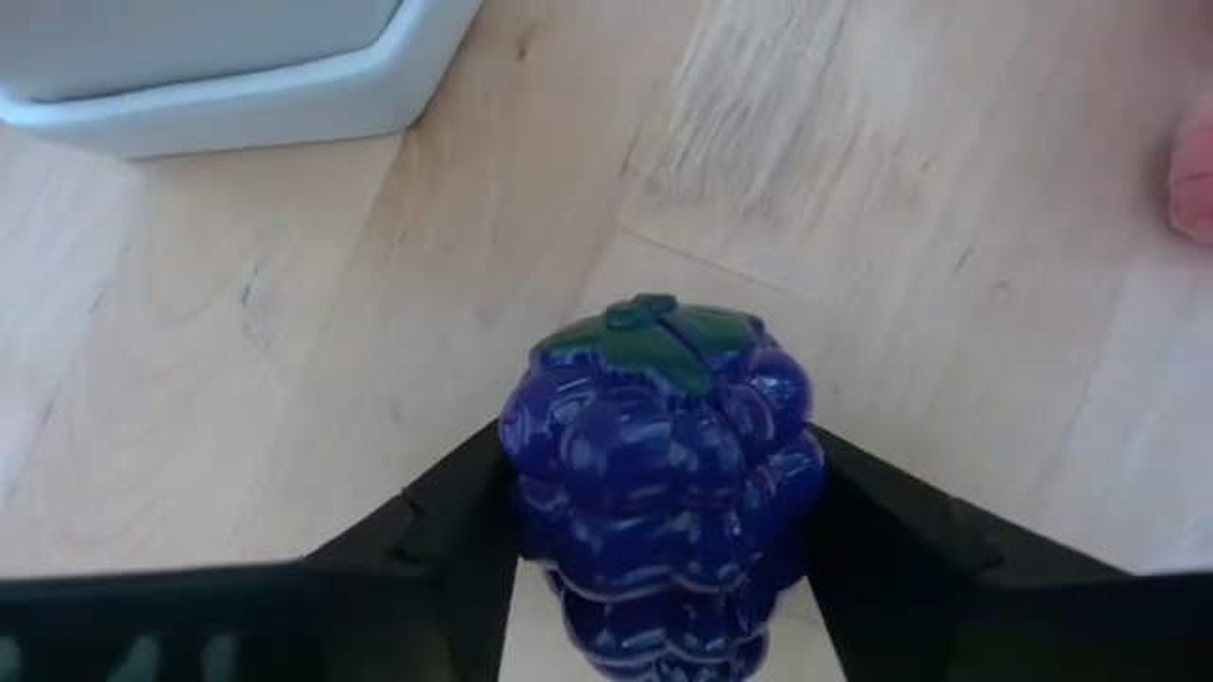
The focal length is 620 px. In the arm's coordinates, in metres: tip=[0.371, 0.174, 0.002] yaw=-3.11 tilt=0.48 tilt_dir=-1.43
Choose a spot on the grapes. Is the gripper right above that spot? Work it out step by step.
Grapes: at (660, 484)
Going straight down, the gripper lands at: (668, 453)
Offset right in the image ≈ -0.002 m
Offset up in the image ≈ -0.002 m
Image right, in the arm's axes = (cos(yaw), sin(yaw)) = (cos(-3.11), sin(-3.11)) = (-1.000, -0.032)
Image up, in the arm's axes = (-sin(yaw), cos(yaw)) = (0.032, -1.000)
Move = offset right · image right + offset up · image up = -0.002 · (-1.000, -0.032) + (-0.002) · (0.032, -1.000) = (0.002, 0.002) m
New position = tip + move = (0.371, 0.174) + (0.002, 0.002) = (0.373, 0.176) m
Length of the move = √(0.002² + 0.002²) = 0.003 m
Lined up (within 0.02 m)? 0.003 < 0.02, so yes
